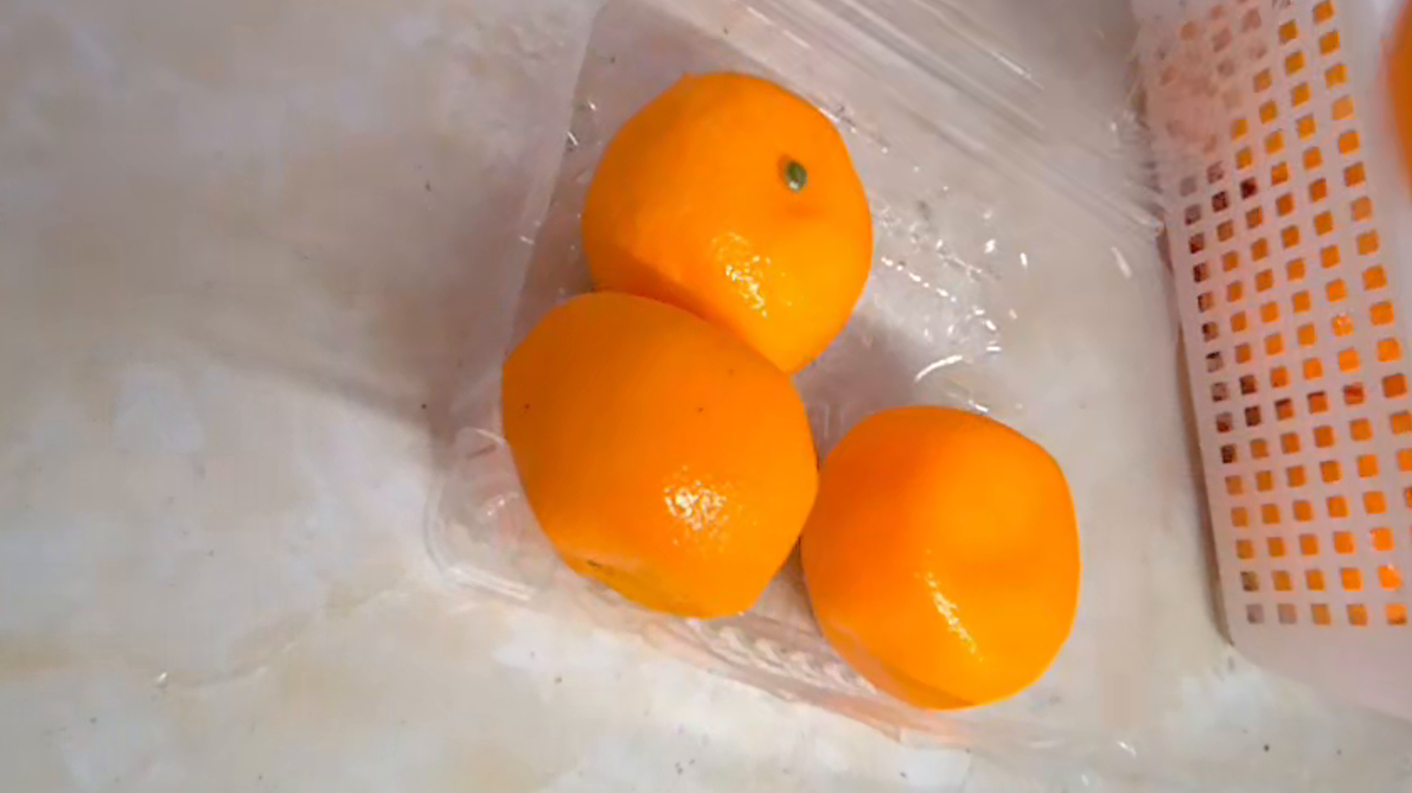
<question>Compute the depth of the orange at <659, 430> in camera coordinates.</question>
<answer>Roughly 0.234 m.</answer>
<question>Checking: how far is the white basket at <1311, 330> from my camera right now?</question>
<answer>Roughly 0.368 m.</answer>
<question>Please estimate how far the white basket at <1311, 330> lies from the orange at <659, 430>.</question>
<answer>Roughly 0.248 m.</answer>
<question>Determine the physical width of the orange at <659, 430>.</question>
<answer>Roughly 0.072 m.</answer>
